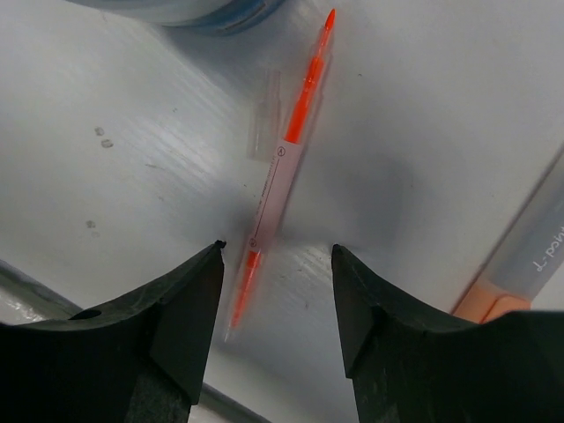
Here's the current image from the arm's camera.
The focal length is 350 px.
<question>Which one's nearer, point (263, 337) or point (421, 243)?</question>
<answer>Point (421, 243) is the nearer one.</answer>
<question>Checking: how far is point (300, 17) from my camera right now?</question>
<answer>Somewhere near 4.6 inches.</answer>
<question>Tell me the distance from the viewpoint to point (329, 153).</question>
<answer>Point (329, 153) sits about 5.3 inches away.</answer>
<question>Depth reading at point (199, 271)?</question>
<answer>Roughly 4.4 inches from the viewpoint.</answer>
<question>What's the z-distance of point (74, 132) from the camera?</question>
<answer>5.3 inches from the camera.</answer>
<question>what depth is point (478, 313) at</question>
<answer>Approximately 5.8 inches.</answer>
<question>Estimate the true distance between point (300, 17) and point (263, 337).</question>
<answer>Close to 5.6 inches.</answer>
